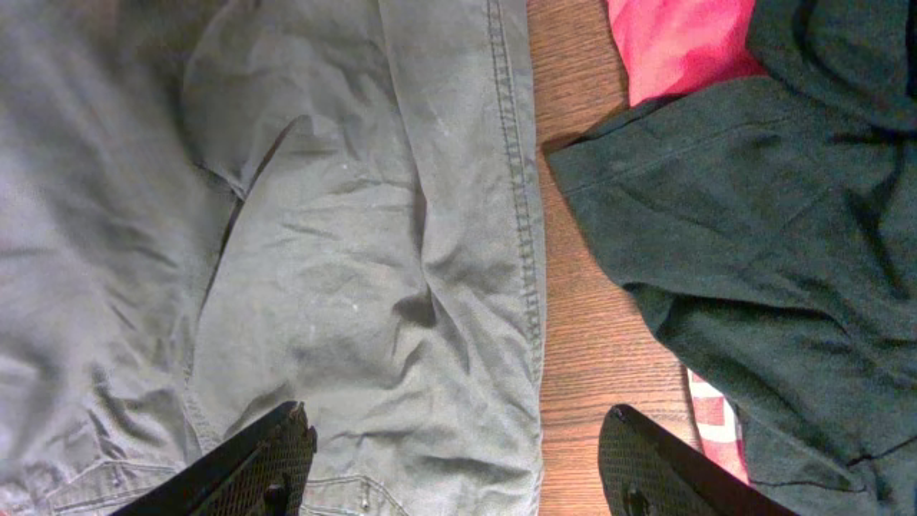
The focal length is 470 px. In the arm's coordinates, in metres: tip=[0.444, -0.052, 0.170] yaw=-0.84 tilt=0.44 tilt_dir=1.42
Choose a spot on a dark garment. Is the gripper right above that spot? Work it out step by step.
Dark garment: at (740, 188)
Spot straight below the gripper: (541, 297)
Gap right in the image: about 0.090 m
Gap up in the image: about 0.057 m
Image right, in the arm's axes = (cos(yaw), sin(yaw)) = (cos(-0.84), sin(-0.84)) = (0.667, -0.745)
Image up, in the arm's axes = (-sin(yaw), cos(yaw)) = (0.745, 0.667)
Move = gap right * image right + gap up * image up = 0.090 * (0.667, -0.745) + 0.057 * (0.745, 0.667) = (0.102, -0.029) m
New position = tip + move = (0.444, -0.052) + (0.102, -0.029) = (0.546, -0.081) m
Length of the move = sqrt(0.102^2 + (-0.029)^2) = 0.106 m
Lined up (within 0.02 m)? 0.106 >= 0.02, so no
